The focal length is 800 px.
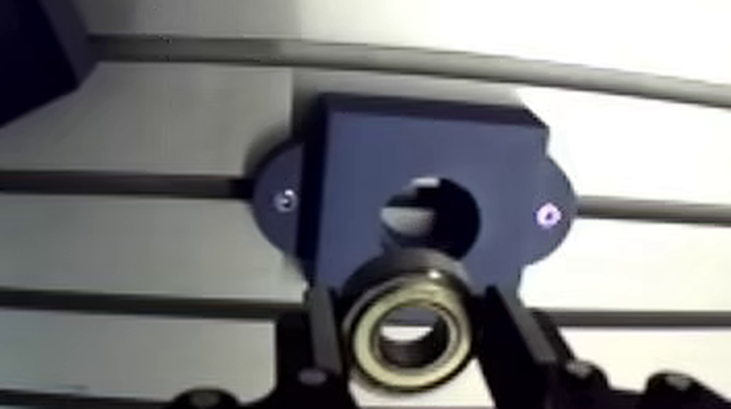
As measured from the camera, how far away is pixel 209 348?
30.5 centimetres

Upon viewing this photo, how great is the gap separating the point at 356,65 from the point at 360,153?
0.037m

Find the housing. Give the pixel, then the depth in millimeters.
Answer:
(352,164), 256 millimeters

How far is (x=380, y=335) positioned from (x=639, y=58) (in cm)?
16.4

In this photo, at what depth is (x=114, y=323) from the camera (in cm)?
29.6

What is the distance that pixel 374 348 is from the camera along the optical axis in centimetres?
17.4

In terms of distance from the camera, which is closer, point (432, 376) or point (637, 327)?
point (432, 376)

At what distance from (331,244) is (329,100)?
0.048 meters

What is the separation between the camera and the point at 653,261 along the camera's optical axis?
1.033ft

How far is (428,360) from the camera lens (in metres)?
0.178

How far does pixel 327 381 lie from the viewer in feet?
0.436

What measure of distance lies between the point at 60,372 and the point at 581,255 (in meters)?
0.216

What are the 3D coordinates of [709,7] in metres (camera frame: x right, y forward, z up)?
(0.132, 0.275, 0.075)

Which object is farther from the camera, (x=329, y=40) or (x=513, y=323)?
(x=329, y=40)

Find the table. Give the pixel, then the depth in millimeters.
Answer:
(723,93), 295 millimeters

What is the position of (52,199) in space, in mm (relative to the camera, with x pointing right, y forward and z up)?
(-114, 274, 3)

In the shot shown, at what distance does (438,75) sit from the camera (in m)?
0.275

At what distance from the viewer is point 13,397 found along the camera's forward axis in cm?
30.7

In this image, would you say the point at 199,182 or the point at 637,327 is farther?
the point at 637,327
